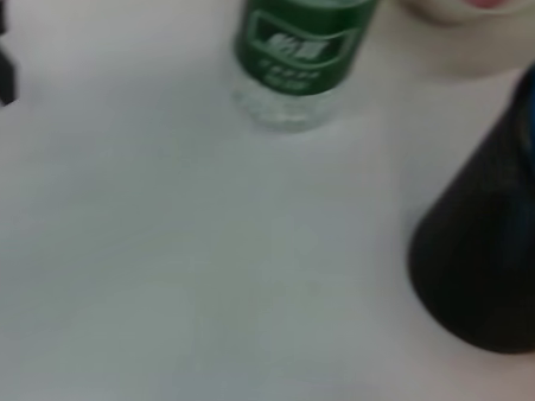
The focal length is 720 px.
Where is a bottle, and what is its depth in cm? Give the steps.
Pixel: (299, 39)
Endpoints: (236, 59), (352, 62)
Span in pixels = √((352 - 236)² + (62 - 59)²) = 116 px
Actual span ≈ 5.3 cm
Depth = focal length × actual span / span in pixels = 720 × 5.3 / 116 = 32.9 cm
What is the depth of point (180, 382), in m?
0.30
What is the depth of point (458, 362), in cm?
31.0
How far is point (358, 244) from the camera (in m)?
0.33
